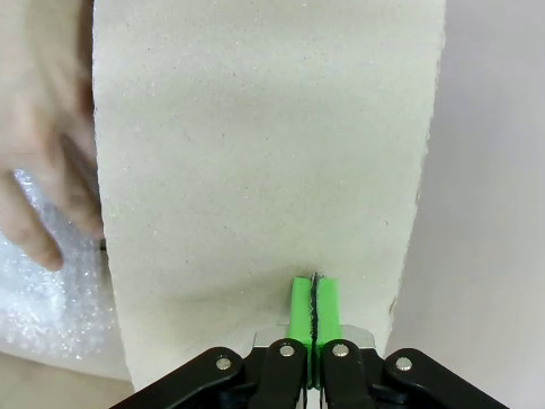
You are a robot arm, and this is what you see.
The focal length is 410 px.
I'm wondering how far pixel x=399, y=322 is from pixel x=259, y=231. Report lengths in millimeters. The distance is about 181 mm.
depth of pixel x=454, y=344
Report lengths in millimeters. Roughly 277 mm from the viewpoint.
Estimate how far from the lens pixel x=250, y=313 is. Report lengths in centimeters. The camera is 14.5 cm from pixel x=250, y=313.
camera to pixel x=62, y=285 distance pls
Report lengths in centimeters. About 26.3 cm.
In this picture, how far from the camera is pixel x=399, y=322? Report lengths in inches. Its depth is about 10.6 in.
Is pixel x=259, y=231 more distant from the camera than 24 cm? No
